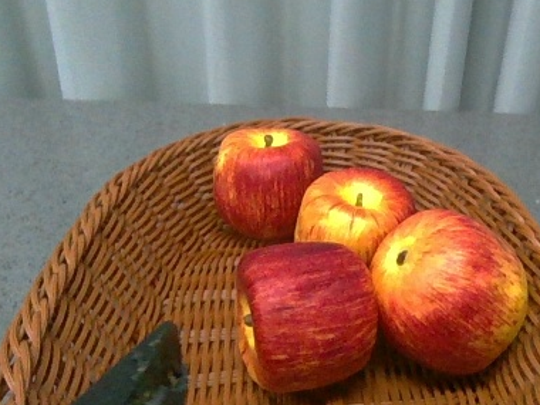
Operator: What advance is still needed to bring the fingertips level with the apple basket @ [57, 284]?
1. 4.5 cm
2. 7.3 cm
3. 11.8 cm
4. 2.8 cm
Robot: 3
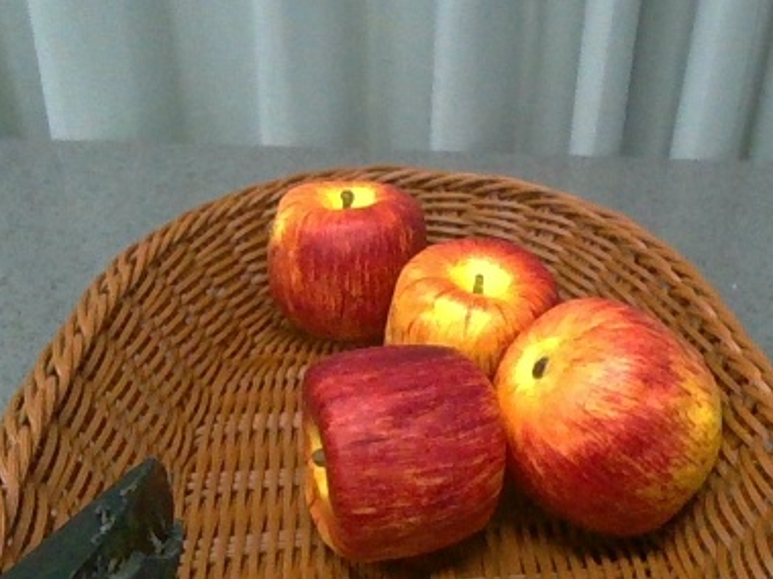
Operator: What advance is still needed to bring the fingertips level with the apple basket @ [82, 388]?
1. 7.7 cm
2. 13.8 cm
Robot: 2
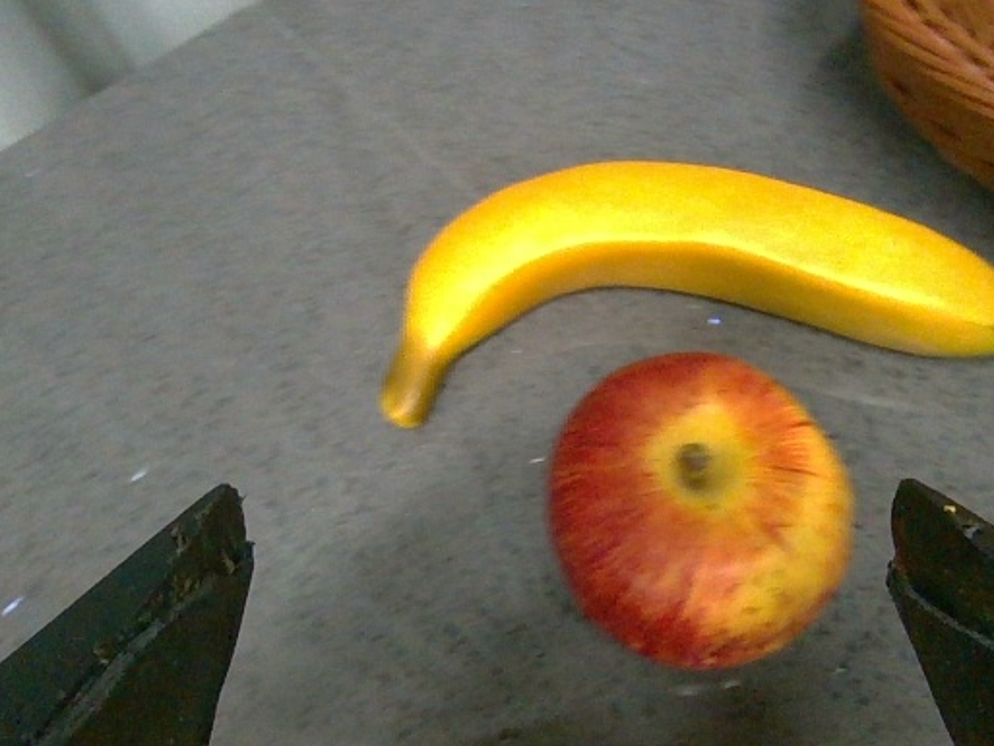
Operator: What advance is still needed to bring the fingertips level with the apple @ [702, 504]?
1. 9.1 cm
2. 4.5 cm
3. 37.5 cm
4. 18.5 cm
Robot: 2
